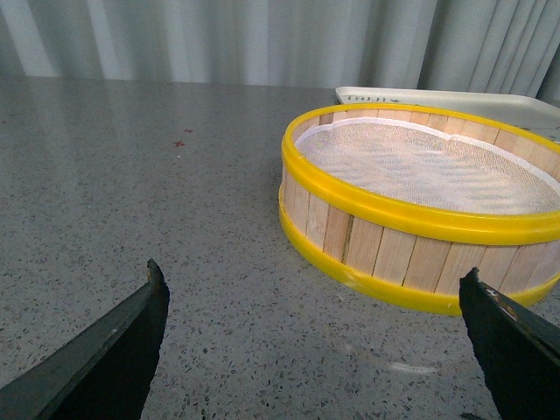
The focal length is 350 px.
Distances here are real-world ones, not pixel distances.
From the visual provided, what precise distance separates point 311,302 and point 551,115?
2.090 feet

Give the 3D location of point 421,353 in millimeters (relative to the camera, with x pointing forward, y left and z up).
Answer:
(185, -75, -73)

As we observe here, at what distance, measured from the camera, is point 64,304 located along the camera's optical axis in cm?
20.1

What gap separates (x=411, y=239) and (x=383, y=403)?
82 mm

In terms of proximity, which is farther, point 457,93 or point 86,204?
point 457,93

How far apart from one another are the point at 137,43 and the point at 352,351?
0.711m

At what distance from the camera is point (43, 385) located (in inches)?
2.38

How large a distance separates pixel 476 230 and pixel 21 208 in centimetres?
33.1

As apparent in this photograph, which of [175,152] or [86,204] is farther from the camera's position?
[175,152]

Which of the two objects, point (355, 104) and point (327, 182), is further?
point (355, 104)

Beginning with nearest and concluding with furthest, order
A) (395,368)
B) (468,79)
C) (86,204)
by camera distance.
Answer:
1. (395,368)
2. (86,204)
3. (468,79)

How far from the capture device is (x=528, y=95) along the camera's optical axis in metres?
0.717

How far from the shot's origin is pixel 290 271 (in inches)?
9.23

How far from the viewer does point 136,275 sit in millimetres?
224

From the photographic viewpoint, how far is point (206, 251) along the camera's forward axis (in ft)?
0.815

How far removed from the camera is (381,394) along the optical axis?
0.164 meters

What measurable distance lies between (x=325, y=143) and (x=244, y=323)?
200mm

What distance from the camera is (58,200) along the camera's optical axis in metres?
0.297

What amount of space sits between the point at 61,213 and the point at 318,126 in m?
0.234

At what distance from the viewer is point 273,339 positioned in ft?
0.615

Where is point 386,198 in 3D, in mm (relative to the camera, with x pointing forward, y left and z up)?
(187, -57, 9)

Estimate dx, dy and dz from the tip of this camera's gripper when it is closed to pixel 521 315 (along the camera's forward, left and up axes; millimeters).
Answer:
(-22, -47, -2)

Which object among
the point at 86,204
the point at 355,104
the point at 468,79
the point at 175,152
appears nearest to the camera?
the point at 86,204

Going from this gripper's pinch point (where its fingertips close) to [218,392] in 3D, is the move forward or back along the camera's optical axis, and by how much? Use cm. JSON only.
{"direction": "forward", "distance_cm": 6.0}

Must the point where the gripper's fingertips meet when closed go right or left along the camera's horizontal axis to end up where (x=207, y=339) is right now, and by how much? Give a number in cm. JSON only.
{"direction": "left", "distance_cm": 4.7}

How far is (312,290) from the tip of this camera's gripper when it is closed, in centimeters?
12.2

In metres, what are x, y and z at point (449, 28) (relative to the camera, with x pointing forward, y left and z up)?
(0.654, -0.321, 0.354)
